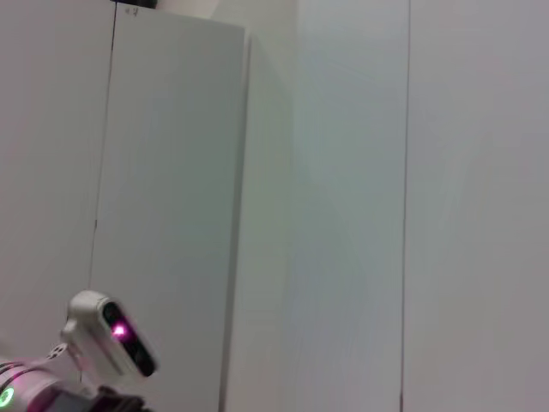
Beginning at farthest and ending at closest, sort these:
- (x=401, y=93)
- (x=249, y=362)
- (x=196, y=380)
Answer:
(x=196, y=380), (x=249, y=362), (x=401, y=93)

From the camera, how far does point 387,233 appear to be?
26.34 inches

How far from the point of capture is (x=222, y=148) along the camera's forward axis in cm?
140.7

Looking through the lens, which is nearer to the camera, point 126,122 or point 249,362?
point 249,362

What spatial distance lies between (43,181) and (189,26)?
55.4cm

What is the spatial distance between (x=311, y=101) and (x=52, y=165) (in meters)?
0.775

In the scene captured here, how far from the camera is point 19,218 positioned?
4.330 ft

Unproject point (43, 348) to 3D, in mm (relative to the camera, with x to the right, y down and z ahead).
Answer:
(-596, 354, 1319)

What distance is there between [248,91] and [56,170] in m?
0.532

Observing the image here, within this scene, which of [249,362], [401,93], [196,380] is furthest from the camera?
[196,380]

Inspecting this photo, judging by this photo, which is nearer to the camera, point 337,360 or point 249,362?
point 337,360

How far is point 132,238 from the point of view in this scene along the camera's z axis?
1365mm

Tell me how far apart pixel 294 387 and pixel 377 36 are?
1.882 ft

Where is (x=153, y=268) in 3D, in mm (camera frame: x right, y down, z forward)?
(-335, 160, 1370)

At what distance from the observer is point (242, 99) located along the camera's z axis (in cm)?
141.6

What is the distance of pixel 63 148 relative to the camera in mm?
1343

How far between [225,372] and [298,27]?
33.01 inches

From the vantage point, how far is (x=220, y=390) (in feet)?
4.509

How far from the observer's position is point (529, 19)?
1.601 ft

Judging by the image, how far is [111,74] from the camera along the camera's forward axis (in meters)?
1.366

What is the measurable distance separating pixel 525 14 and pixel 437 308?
1.010 ft

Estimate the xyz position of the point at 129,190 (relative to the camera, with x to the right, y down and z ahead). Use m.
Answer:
(-0.395, -0.046, 1.368)
